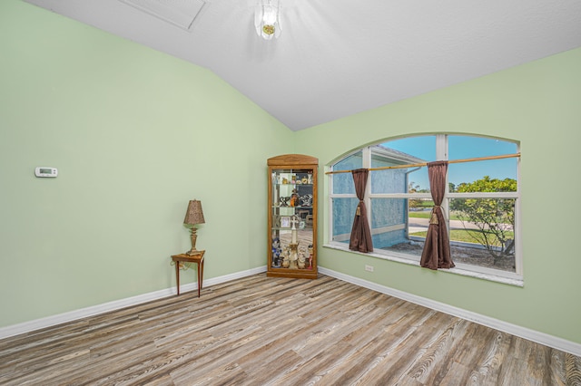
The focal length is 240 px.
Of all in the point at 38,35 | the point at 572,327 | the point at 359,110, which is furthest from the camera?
the point at 359,110

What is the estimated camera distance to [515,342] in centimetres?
218

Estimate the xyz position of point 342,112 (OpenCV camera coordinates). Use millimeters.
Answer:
(820, -1262, 3730)

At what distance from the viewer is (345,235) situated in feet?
13.5

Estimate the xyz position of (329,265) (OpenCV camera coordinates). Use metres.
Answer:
(0.67, 1.24, 4.04)

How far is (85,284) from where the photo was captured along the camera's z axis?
8.69 ft

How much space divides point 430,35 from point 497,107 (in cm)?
103

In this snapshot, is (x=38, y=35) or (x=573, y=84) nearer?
(x=573, y=84)

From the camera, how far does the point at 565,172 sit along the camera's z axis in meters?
2.10

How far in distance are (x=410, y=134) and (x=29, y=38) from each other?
14.2ft

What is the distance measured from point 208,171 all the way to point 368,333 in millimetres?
2901

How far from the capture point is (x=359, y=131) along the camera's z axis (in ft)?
11.9

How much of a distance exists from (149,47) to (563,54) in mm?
4391

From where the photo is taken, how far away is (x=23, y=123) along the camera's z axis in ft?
7.75

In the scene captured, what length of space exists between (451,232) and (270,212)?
254 centimetres

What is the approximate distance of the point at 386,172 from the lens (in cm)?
356

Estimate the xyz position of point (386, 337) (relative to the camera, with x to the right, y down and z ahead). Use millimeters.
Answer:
(918, 1389, 2277)

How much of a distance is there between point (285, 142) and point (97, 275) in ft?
11.1

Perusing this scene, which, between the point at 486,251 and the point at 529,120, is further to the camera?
the point at 486,251

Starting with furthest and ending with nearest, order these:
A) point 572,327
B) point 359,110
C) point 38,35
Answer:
point 359,110 → point 38,35 → point 572,327

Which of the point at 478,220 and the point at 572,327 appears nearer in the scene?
the point at 572,327

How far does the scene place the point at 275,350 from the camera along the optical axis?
210 centimetres

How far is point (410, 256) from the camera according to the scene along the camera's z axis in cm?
325
